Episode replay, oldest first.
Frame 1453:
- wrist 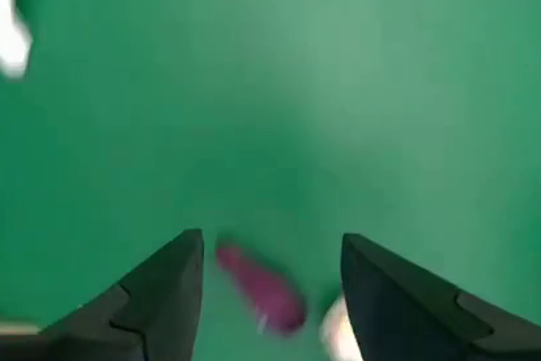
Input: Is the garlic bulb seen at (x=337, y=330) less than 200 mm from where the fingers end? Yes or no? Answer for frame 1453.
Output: yes
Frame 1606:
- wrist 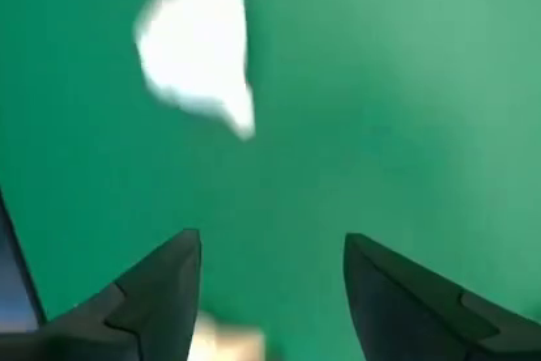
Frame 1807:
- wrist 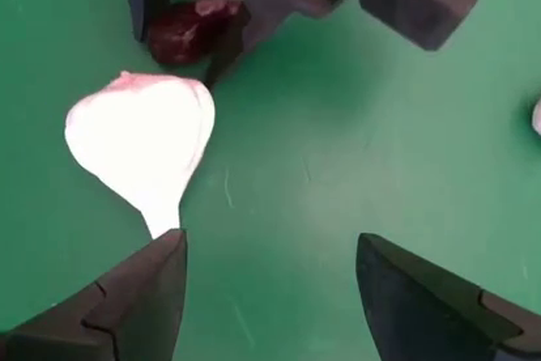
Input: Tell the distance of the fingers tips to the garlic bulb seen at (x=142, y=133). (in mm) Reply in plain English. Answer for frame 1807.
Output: The straight-line distance between the gripper tips and the garlic bulb seen at (x=142, y=133) is 76 mm.
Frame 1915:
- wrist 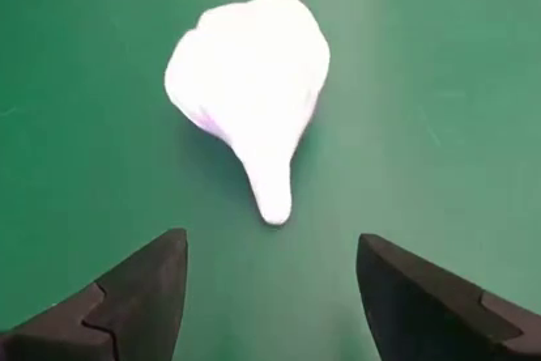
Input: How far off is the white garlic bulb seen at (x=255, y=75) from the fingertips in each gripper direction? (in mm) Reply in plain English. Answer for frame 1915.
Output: For the jaws to reach the white garlic bulb seen at (x=255, y=75), they need to travel 4 mm left, 37 mm up and 47 mm forward.
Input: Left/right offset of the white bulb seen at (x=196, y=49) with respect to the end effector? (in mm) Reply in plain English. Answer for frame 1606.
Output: With respect to the gripper tips, the lateral displacement of the white bulb seen at (x=196, y=49) is 30 mm left.
